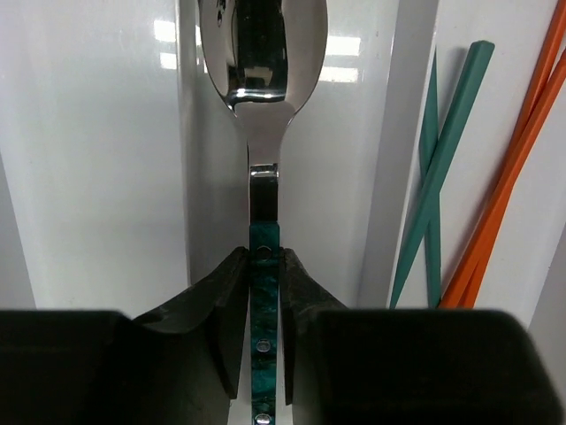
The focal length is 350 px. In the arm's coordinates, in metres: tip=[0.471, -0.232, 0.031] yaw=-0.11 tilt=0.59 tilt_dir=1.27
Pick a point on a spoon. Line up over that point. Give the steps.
Spoon: pixel (263, 46)
Going straight down, the gripper lands at: (263, 254)
Offset right in the picture: about -0.001 m
Offset up in the picture: about 0.078 m
Picture right, in the arm's axes = (cos(yaw), sin(yaw)) = (cos(-0.11), sin(-0.11)) = (0.994, -0.110)
Picture up, in the arm's axes = (-sin(yaw), cos(yaw)) = (0.110, 0.994)
Move = offset right * picture right + offset up * picture up = -0.001 * (0.994, -0.110) + 0.078 * (0.110, 0.994) = (0.008, 0.078) m
Goal = tip + move = (0.471, -0.232) + (0.008, 0.078) = (0.479, -0.154) m
Length of the move = sqrt(0.008^2 + 0.078^2) = 0.078 m
Already lined up (within 0.02 m)? 0.078 >= 0.02, so no
